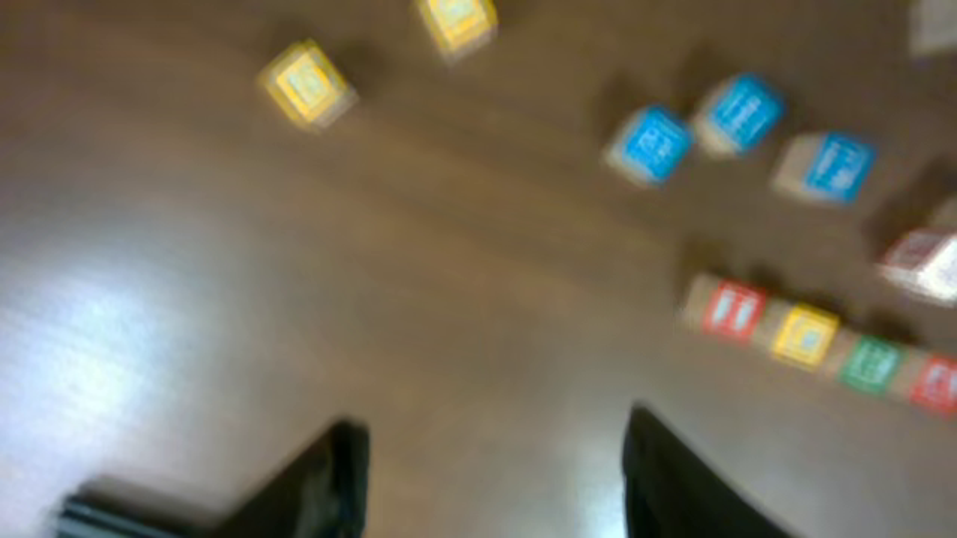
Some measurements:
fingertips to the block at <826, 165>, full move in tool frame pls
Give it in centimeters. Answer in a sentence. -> The fingertips need to go 19.9cm right, 0.5cm up and 20.4cm forward.
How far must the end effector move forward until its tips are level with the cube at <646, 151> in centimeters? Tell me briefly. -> 20.6cm from the fingertips.
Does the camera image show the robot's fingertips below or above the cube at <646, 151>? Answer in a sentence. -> The robot's fingertips appear below the cube at <646, 151> in the camera image.
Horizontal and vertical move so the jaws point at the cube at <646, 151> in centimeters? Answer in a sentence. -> The offset is 9.6cm right and 1.1cm up.
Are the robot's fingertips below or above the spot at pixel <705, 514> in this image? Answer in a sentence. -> The robot's fingertips appear above the spot at pixel <705, 514> in the image.
